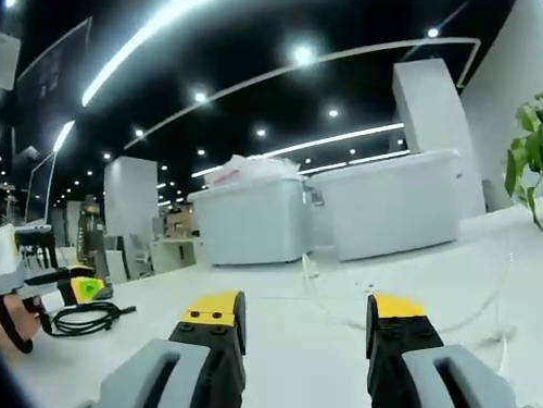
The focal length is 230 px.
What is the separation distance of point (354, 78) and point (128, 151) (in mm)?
5012

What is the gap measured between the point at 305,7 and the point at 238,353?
2.696 meters

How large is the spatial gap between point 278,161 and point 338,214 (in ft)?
1.092

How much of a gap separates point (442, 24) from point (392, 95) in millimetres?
1839

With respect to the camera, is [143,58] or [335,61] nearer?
[143,58]

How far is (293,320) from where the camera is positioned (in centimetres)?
29.6

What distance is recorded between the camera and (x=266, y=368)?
0.616ft

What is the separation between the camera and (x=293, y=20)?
193.6cm

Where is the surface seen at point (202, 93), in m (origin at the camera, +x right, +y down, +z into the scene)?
(-1.143, -1.679, 3.186)

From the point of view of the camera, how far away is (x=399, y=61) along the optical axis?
244.1 cm

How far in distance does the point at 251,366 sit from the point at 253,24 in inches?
110.53

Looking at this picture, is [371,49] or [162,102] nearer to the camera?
[371,49]

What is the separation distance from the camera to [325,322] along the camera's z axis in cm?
26.9

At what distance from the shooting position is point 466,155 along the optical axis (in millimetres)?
1906

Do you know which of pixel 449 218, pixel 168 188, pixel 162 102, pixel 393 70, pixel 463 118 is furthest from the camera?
pixel 168 188

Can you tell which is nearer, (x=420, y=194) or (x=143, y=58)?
(x=420, y=194)

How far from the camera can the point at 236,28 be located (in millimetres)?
2043

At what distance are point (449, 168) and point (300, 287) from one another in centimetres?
46.0

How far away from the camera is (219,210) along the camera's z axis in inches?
30.98

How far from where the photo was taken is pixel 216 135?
15.466 ft

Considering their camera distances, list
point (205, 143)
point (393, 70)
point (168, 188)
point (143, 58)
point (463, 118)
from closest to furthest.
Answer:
point (463, 118) < point (143, 58) < point (393, 70) < point (205, 143) < point (168, 188)

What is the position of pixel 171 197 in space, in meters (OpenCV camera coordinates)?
(-2.624, -0.123, 5.568)

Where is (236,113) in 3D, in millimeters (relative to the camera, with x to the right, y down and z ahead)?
(-695, -1634, 3981)
